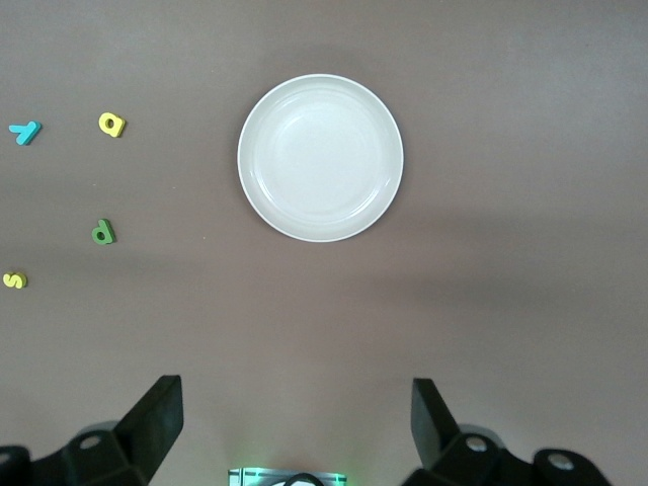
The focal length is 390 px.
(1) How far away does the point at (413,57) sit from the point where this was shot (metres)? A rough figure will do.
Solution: about 0.46 metres
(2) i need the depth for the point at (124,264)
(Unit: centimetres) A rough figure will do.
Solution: about 53 centimetres
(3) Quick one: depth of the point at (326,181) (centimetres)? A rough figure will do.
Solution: about 49 centimetres
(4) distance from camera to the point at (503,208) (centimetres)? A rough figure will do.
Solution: about 51 centimetres
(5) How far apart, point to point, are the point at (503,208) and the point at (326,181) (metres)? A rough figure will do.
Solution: about 0.24 metres
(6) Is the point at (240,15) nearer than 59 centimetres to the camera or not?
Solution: yes
